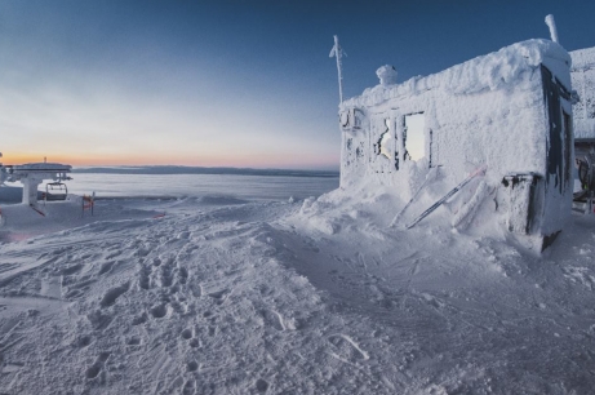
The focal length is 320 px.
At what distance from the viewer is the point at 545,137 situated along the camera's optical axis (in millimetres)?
7180

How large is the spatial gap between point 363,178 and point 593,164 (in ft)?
23.8

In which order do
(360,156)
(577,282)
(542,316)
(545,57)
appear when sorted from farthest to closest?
(360,156), (545,57), (577,282), (542,316)

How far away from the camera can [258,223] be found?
7.74 meters

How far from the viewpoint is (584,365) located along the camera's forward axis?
3.80 m

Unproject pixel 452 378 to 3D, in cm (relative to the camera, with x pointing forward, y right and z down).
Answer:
(332, 141, 168)

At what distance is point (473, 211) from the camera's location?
7.32 meters

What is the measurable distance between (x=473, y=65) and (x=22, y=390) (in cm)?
949

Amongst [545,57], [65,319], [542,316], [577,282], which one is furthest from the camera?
[545,57]

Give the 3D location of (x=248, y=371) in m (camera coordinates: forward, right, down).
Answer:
(3.25, -0.50, 1.68)

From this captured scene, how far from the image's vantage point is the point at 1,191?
27.7 metres

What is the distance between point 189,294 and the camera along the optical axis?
4.70 metres

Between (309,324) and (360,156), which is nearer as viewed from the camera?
(309,324)

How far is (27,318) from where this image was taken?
159 inches

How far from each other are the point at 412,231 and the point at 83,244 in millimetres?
7500

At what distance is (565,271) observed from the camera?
6391 millimetres

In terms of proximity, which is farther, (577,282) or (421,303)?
(577,282)

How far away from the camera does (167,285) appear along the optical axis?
4987 mm

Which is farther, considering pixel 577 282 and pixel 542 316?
pixel 577 282

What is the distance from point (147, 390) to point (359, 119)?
10240 mm

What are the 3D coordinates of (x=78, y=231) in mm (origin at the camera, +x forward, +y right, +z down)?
(9242, -6670, 1036)

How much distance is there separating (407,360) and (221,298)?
2.43 m

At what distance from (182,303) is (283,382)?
1972 mm
